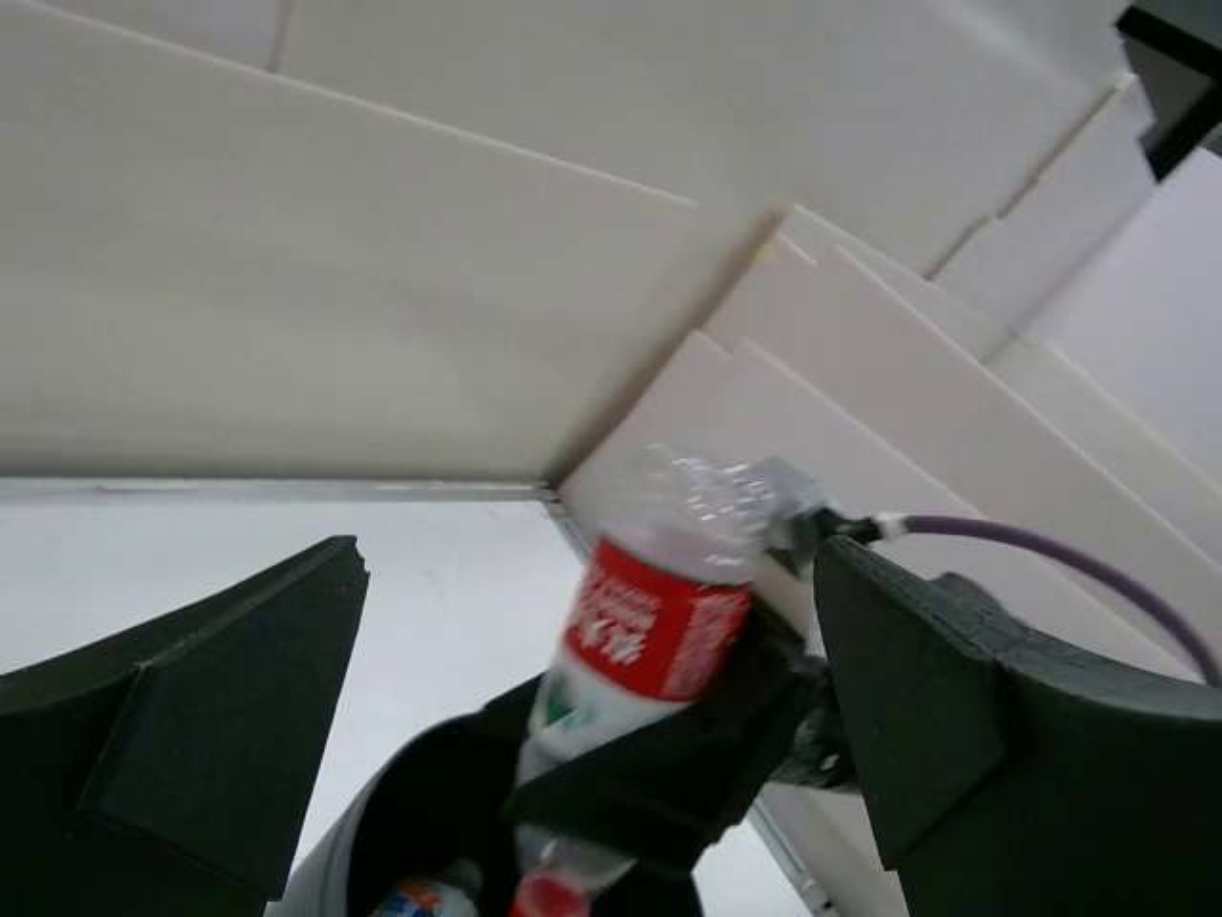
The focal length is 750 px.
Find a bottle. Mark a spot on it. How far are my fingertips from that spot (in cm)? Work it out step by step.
Where the fingertips would meet: pixel (587, 550), depth ≈ 14.9 cm
Bottle: pixel (663, 593), depth ≈ 27.8 cm
Ahead = object depth - fingertip depth = 27.8 - 14.9 = 12.9 cm
Right of the fingertips ≈ 2.3 cm
Down from the fingertips ≈ 3.0 cm
Total distance = sqrt(ahead^2 + right^2 + down^2) = sqrt(12.9^2 + 2.3^2 + 3.0^2) = 13.4 cm
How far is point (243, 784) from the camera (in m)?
0.102
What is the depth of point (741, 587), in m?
0.289
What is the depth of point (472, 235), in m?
0.784
